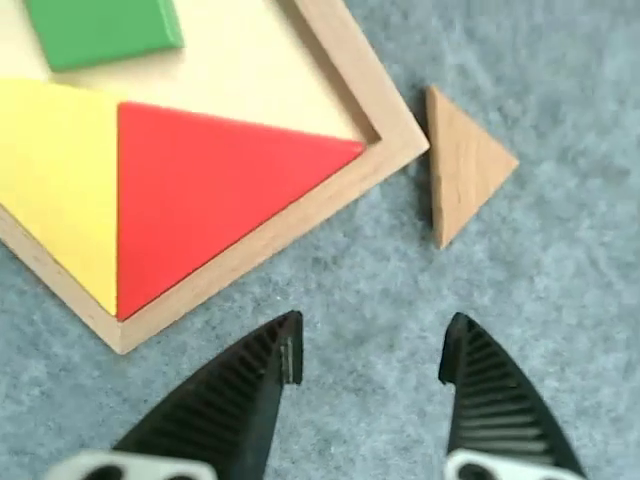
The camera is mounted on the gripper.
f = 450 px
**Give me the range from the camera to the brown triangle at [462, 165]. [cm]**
13.0 cm

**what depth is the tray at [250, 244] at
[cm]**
13.8 cm

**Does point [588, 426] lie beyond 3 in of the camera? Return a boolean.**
true

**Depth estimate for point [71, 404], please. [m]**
0.168 m

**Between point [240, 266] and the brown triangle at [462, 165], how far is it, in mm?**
73 mm

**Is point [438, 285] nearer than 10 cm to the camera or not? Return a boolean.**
false

